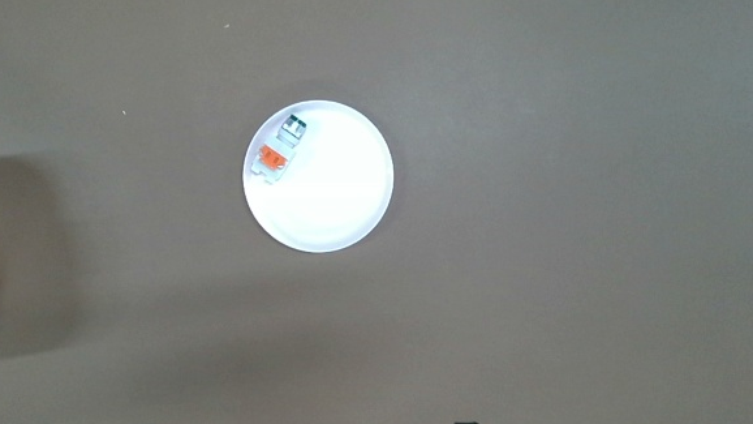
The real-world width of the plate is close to 7.3 in.
